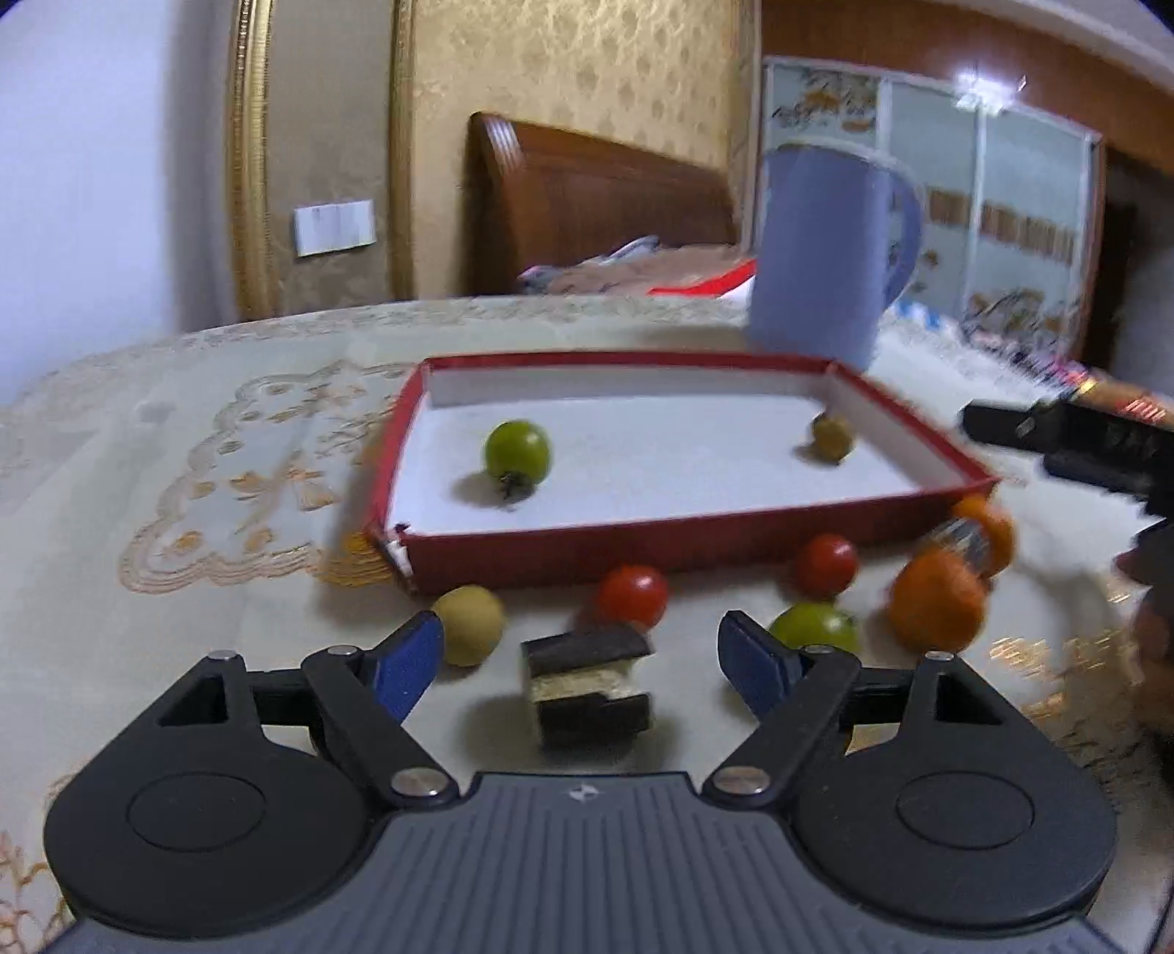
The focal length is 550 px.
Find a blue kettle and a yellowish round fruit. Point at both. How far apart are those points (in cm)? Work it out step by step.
Blue kettle: pixel (830, 257), depth ≈ 46.7 cm
Yellowish round fruit: pixel (470, 624), depth ≈ 17.4 cm
Difference across the image ≈ 39.1 cm
Depth difference = 46.7 - 17.4 = 29.3 cm
Total distance = sqrt(difference across the image^2 + depth difference^2) = sqrt(39.1^2 + 29.3^2) = 48.9 cm
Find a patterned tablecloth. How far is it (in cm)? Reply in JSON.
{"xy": [221, 470], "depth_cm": 28.1}
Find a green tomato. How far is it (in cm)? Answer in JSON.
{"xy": [815, 626], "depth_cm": 16.3}
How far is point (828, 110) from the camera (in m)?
2.733
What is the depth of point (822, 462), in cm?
32.0
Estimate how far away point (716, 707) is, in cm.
16.8
